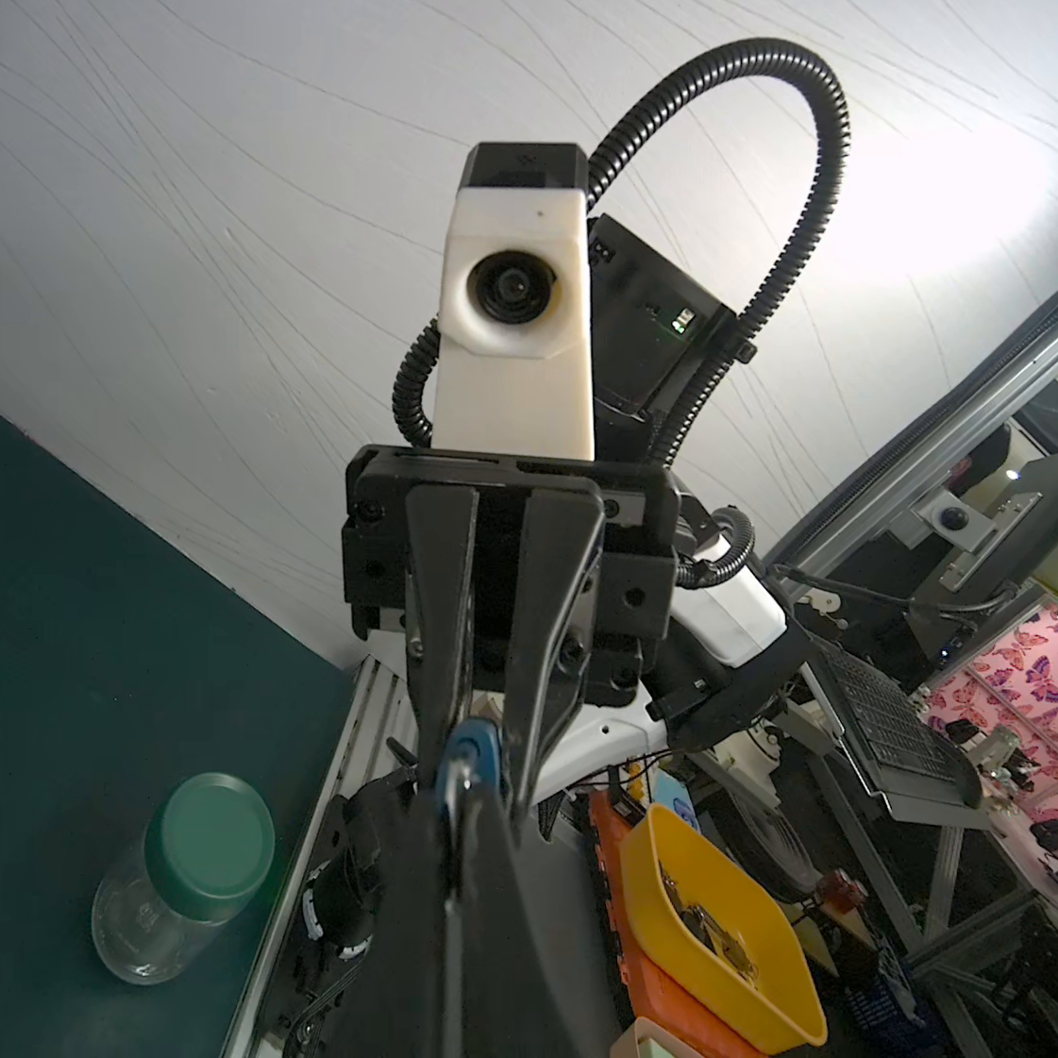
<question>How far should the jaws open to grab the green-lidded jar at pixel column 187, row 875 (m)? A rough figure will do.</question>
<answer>Approximately 0.08 m</answer>
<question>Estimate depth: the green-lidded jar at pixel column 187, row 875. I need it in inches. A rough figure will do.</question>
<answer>Approximately 15 in</answer>
